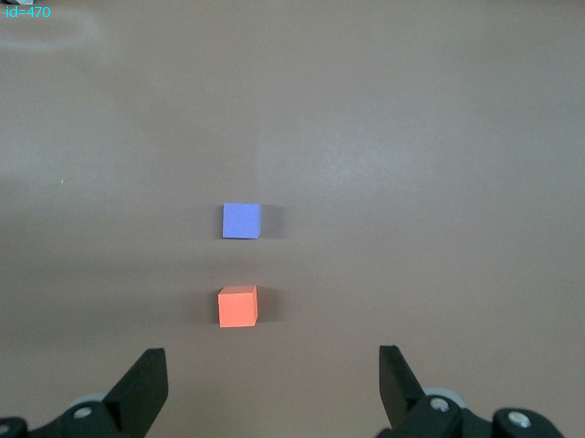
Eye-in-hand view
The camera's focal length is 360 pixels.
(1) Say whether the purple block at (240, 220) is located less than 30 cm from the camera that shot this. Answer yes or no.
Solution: no
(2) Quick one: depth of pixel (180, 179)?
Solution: From where the picture was taken, pixel (180, 179) is about 69.0 cm away.
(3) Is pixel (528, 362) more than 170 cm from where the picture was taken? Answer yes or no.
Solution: no
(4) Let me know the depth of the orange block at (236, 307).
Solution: The camera sees the orange block at (236, 307) at a depth of 64.5 cm.
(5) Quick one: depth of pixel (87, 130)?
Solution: Relative to the camera, pixel (87, 130) sits at a depth of 68.6 cm.
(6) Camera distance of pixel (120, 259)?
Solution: Pixel (120, 259) is at a depth of 70.2 cm.
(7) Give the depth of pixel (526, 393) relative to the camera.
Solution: From the lens, pixel (526, 393) is about 71.5 cm away.
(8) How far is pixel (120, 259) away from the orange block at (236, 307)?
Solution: Pixel (120, 259) and the orange block at (236, 307) sit about 25.3 cm from each other.
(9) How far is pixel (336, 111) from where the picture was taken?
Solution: Pixel (336, 111) sits 68.0 cm from the camera.
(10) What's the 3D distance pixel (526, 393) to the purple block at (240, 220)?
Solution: The segment joining pixel (526, 393) and the purple block at (240, 220) has a length of 67.1 cm.
